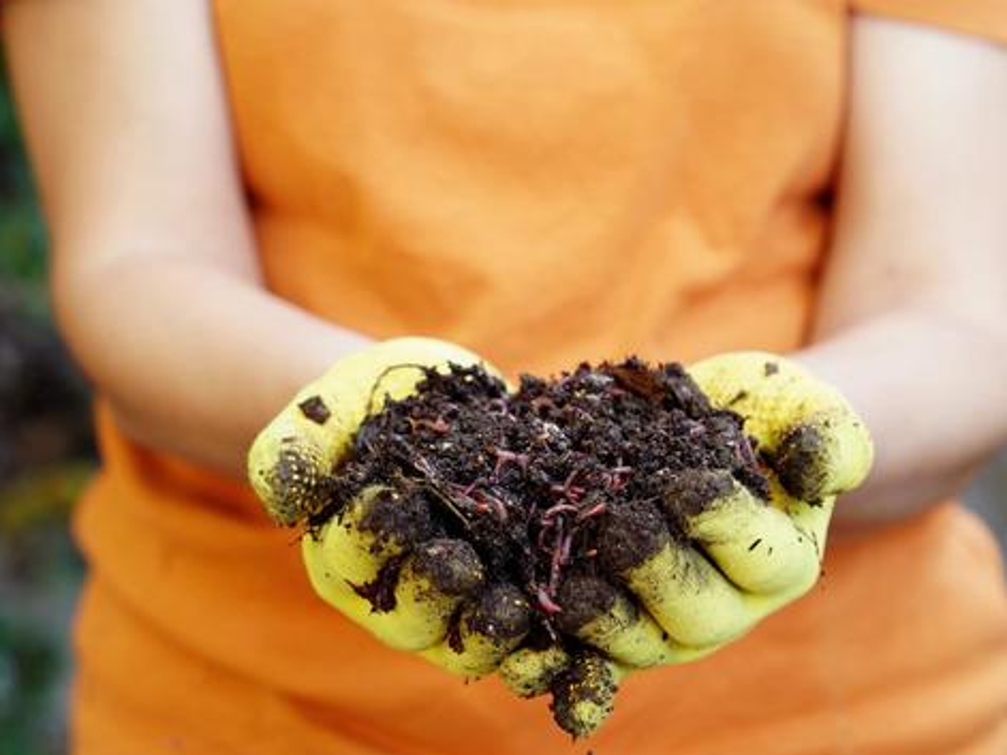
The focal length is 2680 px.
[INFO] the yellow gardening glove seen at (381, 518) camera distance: 0.85m
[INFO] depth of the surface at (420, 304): 1.03m
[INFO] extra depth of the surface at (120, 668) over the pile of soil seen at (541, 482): 0.19m
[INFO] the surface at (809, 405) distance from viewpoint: 0.90m
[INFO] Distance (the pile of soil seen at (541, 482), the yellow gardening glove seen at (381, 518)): 0.06m
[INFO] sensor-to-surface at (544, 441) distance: 0.90m
